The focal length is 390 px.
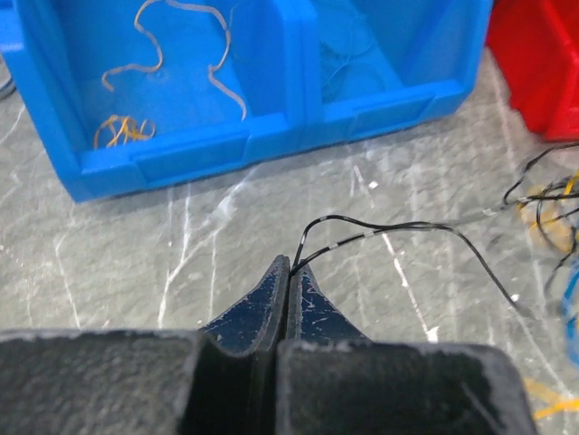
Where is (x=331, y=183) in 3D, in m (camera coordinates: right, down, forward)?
(0.035, -0.027, 0.315)

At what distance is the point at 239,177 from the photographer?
11.97 inches

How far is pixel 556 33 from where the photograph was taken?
0.329 m

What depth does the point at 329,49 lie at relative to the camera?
37.6 centimetres

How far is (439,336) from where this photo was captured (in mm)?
274

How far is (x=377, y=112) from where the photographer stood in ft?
0.948

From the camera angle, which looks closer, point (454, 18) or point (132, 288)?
point (132, 288)

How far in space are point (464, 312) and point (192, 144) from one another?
22.7 centimetres

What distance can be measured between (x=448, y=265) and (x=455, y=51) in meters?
0.169

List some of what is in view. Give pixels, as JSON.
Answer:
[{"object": "black wire", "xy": [380, 227]}]

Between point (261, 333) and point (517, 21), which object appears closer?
point (261, 333)

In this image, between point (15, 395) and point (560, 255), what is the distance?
1.267 feet

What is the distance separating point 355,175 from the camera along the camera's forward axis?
0.322m

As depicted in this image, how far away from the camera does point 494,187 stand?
34.1 cm

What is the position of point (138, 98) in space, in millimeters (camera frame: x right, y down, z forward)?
(-118, -94, 314)

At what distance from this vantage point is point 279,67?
24.9 centimetres

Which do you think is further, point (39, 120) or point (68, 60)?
point (68, 60)

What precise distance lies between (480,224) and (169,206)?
251mm
